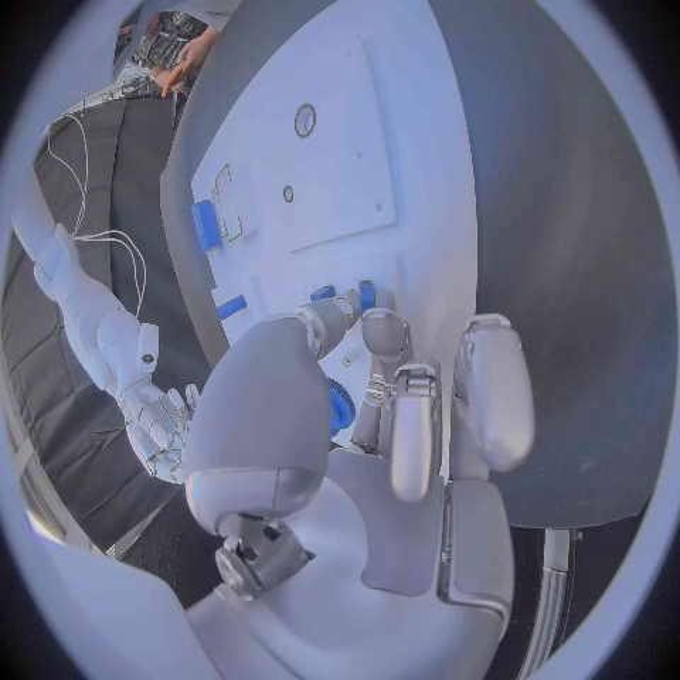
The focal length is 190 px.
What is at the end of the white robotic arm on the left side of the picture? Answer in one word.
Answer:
Hand
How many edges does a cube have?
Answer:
Twelve edges
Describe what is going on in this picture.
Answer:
A pale robotic hand, seen up close, reaches toward a white board that has several blue parts and round holes on it. Another robotic arm and hand is on the left in front of dark fabric. Part of a person holding something orange can be seen in the top left corner.
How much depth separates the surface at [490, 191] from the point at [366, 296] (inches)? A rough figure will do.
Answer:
2 in
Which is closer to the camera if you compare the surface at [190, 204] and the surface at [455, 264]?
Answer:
the surface at [455, 264]
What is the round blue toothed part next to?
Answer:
It is next to the fingers of the robotic hand in the foreground.
